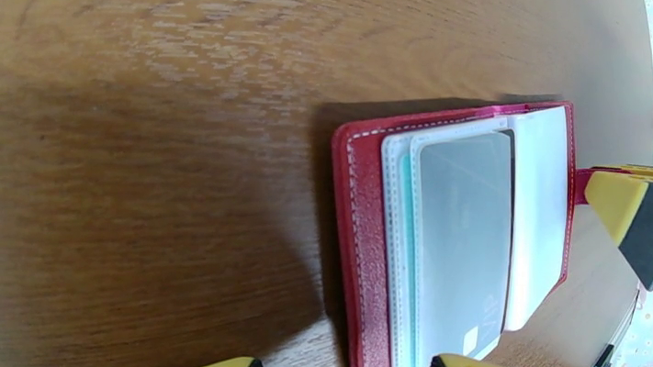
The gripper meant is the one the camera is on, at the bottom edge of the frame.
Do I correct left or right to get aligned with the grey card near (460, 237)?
right

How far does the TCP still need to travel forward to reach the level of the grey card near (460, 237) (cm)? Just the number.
3.7

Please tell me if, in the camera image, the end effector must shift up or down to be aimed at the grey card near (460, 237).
up

